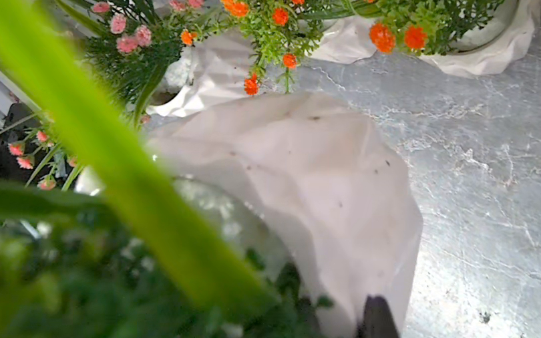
Which is the more distant of the spot at column 428, row 335 and the spot at column 269, row 322?

the spot at column 428, row 335

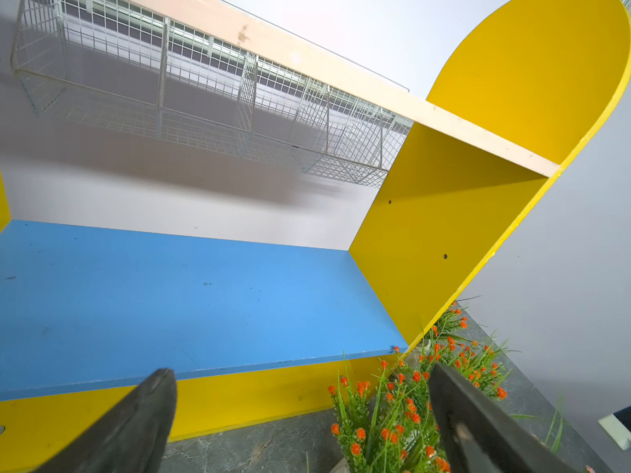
Which is the more distant of the spot at column 476, row 239 and the spot at column 553, row 358?

the spot at column 553, row 358

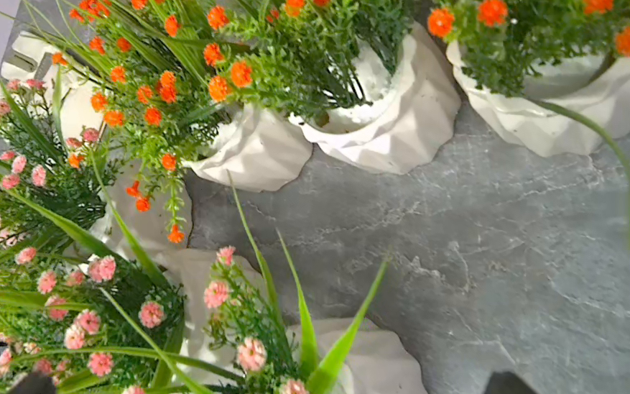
Which is the more distant of the spot at column 82, row 324 and the spot at column 21, row 95?

the spot at column 21, row 95

